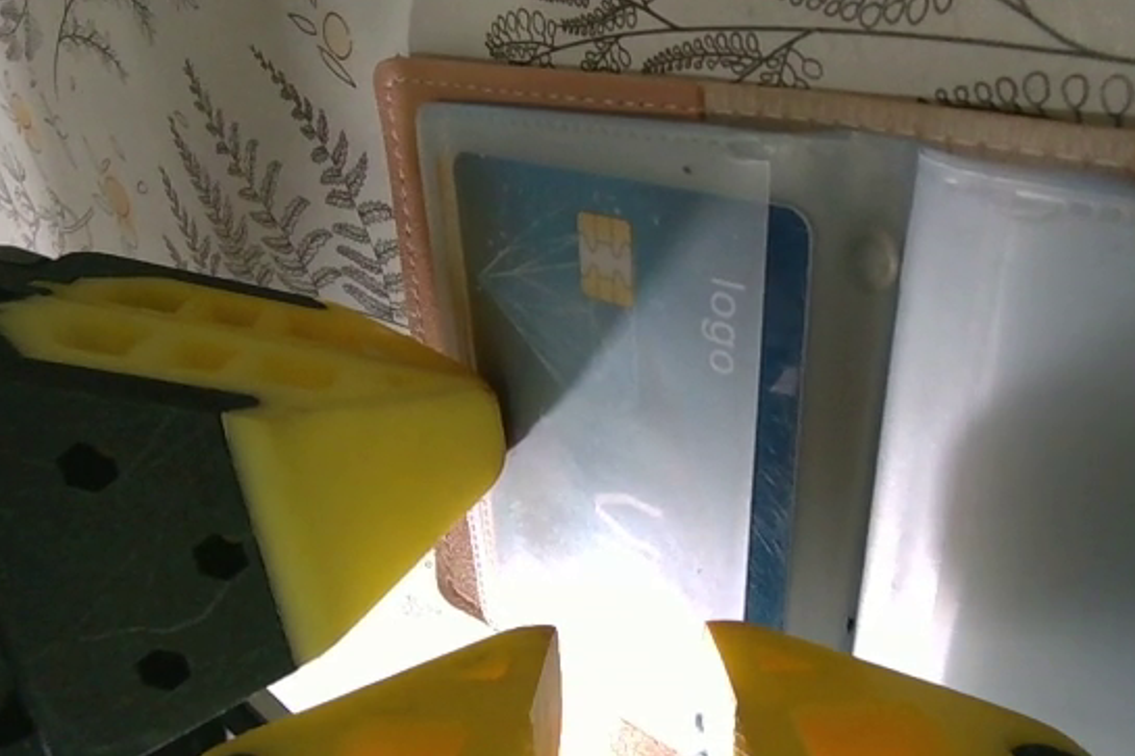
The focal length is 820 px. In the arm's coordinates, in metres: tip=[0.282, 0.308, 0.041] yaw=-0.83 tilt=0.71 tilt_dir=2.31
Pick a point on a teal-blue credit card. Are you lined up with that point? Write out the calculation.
Teal-blue credit card: at (638, 394)
Going straight down, the gripper lands at: (723, 576)
Error right in the picture ≈ -0.013 m
Error up in the picture ≈ 0.023 m
Picture right, in the arm's axes = (cos(yaw), sin(yaw)) = (cos(-0.83), sin(-0.83)) = (0.675, -0.738)
Picture up, in the arm's axes = (-sin(yaw), cos(yaw)) = (0.738, 0.675)
Move = error right * picture right + error up * picture up = -0.013 * (0.675, -0.738) + 0.023 * (0.738, 0.675) = (0.008, 0.025) m
Goal = tip + move = (0.282, 0.308) + (0.008, 0.025) = (0.290, 0.333) m
Distance to move = sqrt(0.008^2 + 0.025^2) = 0.026 m
Lined up (within 0.02 m)? 0.026 >= 0.02, so no
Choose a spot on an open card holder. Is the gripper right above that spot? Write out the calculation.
Open card holder: at (577, 86)
Going straight down, the gripper lands at: (723, 576)
Error right in the picture ≈ -0.028 m
Error up in the picture ≈ 0.058 m
Picture right, in the arm's axes = (cos(yaw), sin(yaw)) = (cos(-0.83), sin(-0.83)) = (0.675, -0.738)
Picture up, in the arm's axes = (-sin(yaw), cos(yaw)) = (0.738, 0.675)
Move = error right * picture right + error up * picture up = -0.028 * (0.675, -0.738) + 0.058 * (0.738, 0.675) = (0.024, 0.060) m
Goal = tip + move = (0.282, 0.308) + (0.024, 0.060) = (0.306, 0.368) m
Distance to move = sqrt(0.024^2 + 0.060^2) = 0.065 m
Lined up (within 0.02 m)? 0.065 >= 0.02, so no
